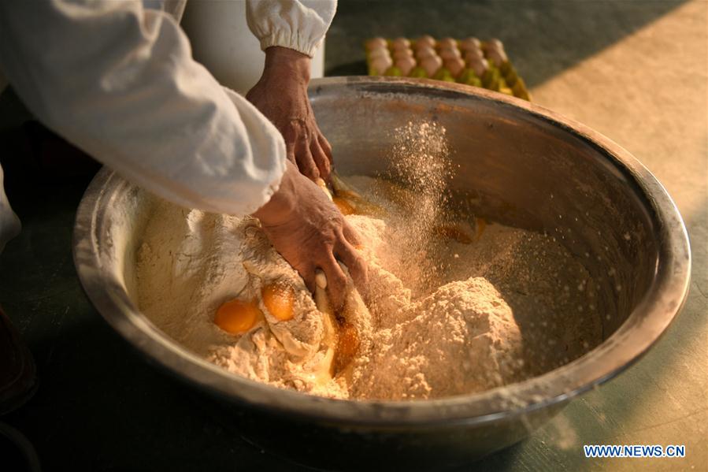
The longest side of the egg carton is approximately 0.31 m.
Comparing the bowl rim and the egg carton, the more distant object is the egg carton.
In the real scene, the egg carton at pixel column 447, row 62 and the bowl rim at pixel column 442, row 407 are separated by 1.06 m, point to point.
